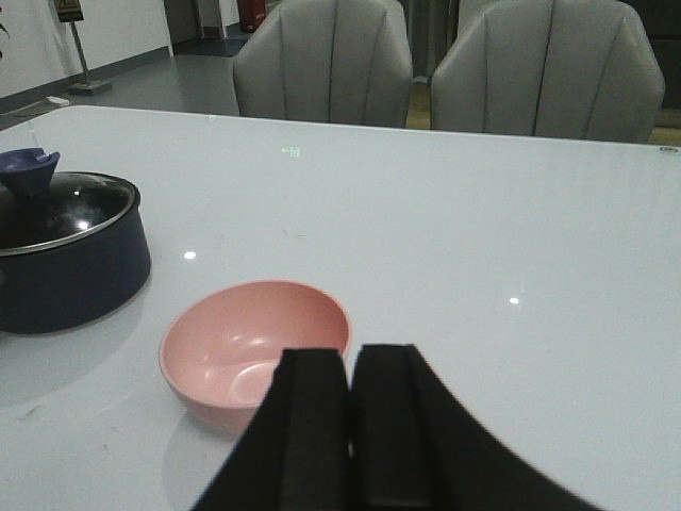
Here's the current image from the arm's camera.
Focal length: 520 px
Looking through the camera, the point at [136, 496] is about 0.331 metres away.
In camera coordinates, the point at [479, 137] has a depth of 0.847 metres.
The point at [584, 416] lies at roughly 0.368 metres from the camera.
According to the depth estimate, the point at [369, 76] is 1.235 metres from the camera.
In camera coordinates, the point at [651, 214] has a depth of 0.607 metres.
